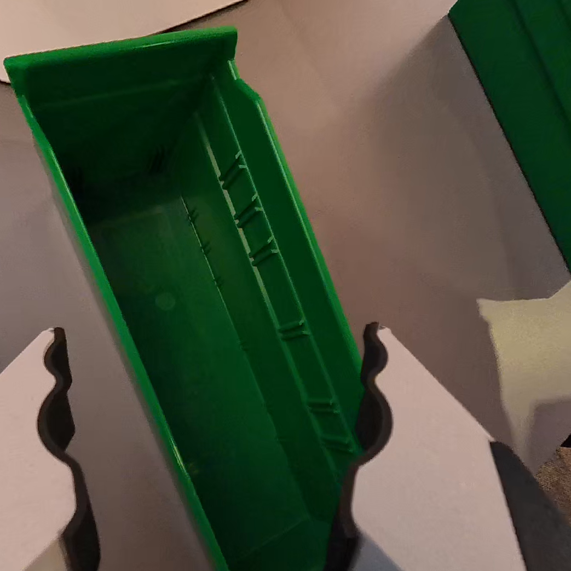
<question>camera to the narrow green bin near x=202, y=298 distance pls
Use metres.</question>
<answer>Around 0.297 m.</answer>
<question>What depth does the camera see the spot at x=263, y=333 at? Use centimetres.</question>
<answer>27.4 cm from the camera.</answer>
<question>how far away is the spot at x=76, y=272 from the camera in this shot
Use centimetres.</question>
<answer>Estimated at 26.2 cm.</answer>
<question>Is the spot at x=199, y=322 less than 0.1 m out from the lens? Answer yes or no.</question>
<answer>No.</answer>
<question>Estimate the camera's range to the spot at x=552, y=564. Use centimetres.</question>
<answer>It's roughly 6.5 cm from the lens.</answer>
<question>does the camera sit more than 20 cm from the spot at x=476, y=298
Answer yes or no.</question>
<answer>Yes.</answer>
